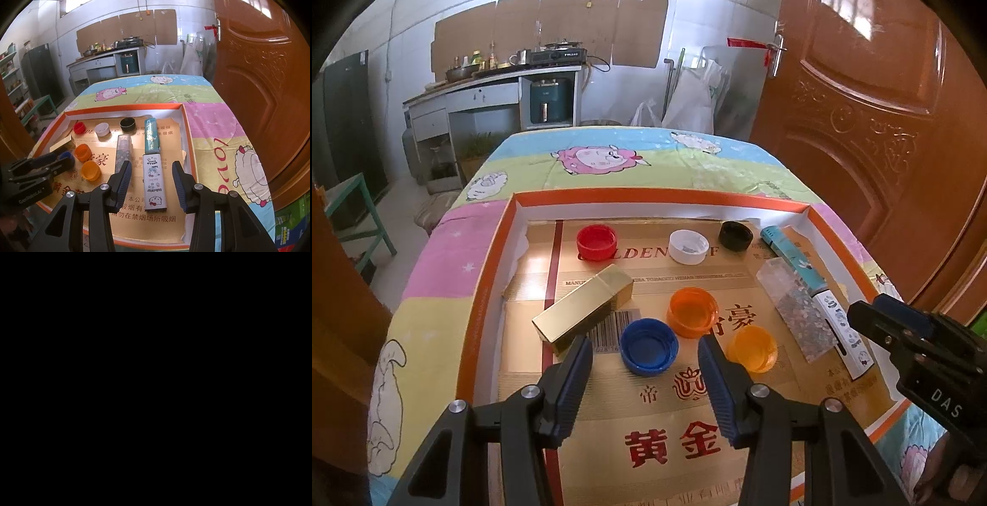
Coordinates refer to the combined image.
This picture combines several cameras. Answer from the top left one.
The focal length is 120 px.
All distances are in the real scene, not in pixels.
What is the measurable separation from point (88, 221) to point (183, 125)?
21.3 centimetres

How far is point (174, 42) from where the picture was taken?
4.821ft

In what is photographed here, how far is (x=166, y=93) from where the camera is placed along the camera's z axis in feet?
1.11

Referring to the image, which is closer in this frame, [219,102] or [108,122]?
[108,122]

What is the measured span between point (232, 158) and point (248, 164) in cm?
3.5

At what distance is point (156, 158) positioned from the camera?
16.0cm

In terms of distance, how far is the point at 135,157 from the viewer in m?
0.18

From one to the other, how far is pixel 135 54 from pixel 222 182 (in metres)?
1.68

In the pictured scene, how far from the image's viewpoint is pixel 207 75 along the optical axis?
4.090 feet

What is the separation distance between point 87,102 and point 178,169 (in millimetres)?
372

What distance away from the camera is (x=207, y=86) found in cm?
38.1

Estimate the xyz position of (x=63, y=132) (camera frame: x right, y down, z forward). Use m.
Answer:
(-0.224, 0.000, 0.241)

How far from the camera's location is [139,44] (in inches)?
46.10

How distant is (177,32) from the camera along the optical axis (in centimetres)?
135.0

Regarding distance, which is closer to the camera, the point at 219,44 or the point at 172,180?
the point at 172,180

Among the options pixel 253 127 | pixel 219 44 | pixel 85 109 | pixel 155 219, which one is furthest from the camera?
pixel 219 44

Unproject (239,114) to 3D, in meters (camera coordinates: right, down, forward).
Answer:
(0.480, -0.103, 0.535)
